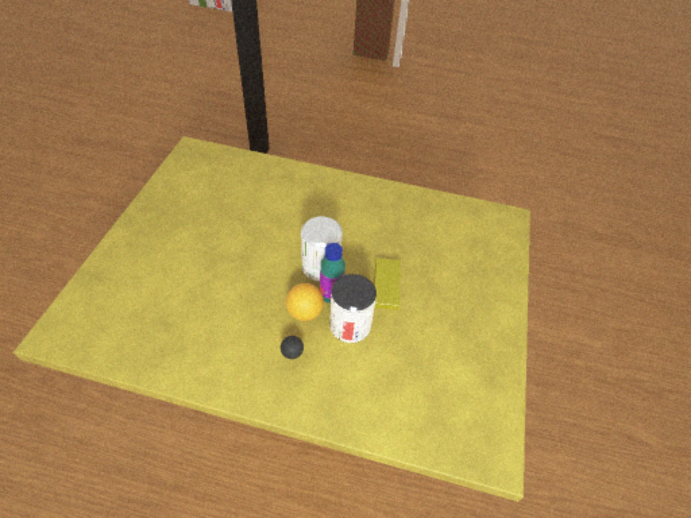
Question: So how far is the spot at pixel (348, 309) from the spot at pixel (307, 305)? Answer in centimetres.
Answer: 9.3 cm

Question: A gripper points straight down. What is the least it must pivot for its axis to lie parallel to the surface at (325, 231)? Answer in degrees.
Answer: 90°

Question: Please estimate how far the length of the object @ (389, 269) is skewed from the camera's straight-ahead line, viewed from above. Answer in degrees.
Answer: 1°

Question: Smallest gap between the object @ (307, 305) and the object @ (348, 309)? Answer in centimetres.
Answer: 1.6 cm

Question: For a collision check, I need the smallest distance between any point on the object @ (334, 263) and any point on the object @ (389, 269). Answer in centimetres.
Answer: 5.8 cm

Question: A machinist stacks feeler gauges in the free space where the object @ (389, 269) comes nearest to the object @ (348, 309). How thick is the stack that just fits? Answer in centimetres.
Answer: 2.1 cm

